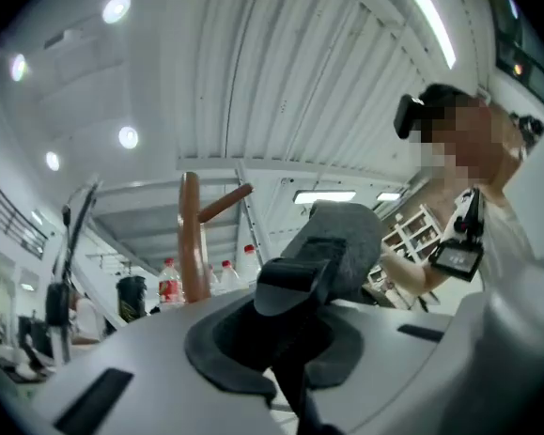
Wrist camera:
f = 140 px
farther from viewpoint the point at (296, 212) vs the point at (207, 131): The point at (296, 212).
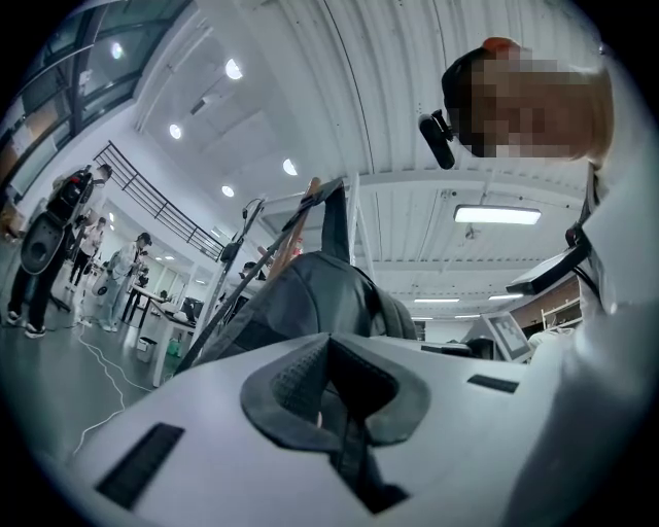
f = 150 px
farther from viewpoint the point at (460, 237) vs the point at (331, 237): The point at (460, 237).
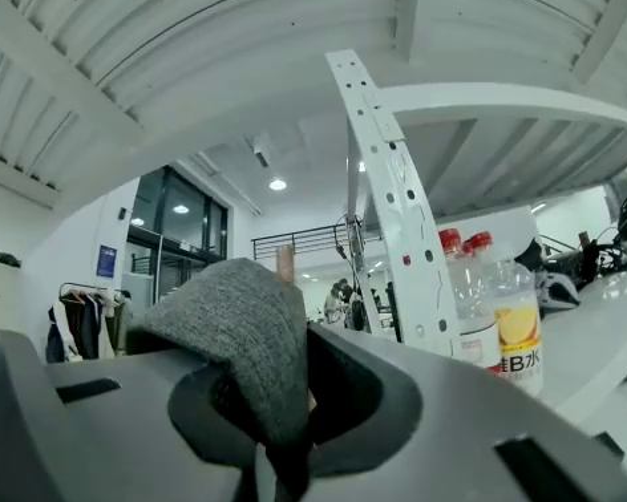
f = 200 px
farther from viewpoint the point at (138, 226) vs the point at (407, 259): The point at (138, 226).
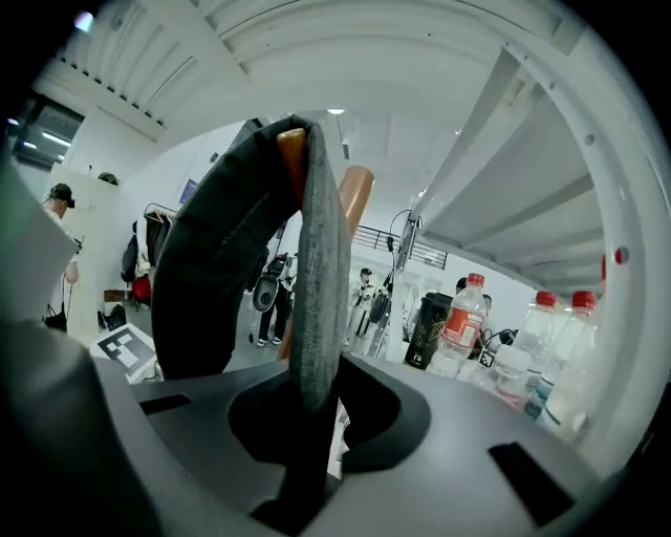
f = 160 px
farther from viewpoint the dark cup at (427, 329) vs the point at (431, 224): The point at (431, 224).
